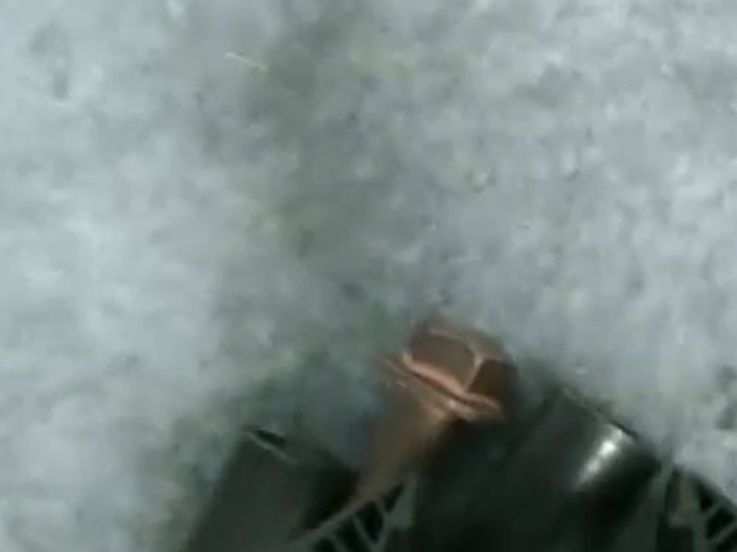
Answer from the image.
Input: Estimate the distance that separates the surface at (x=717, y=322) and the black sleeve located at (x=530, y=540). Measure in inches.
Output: Looks like 1.6 inches.
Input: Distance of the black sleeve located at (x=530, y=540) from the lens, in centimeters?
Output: 11.2 centimeters from the camera.
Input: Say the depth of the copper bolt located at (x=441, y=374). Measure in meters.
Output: It's roughly 0.122 meters from the lens.
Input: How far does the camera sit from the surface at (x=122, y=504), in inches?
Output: About 6.3 inches.
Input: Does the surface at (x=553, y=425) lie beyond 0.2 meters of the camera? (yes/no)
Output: no
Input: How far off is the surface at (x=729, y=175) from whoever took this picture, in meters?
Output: 0.128 meters or so.
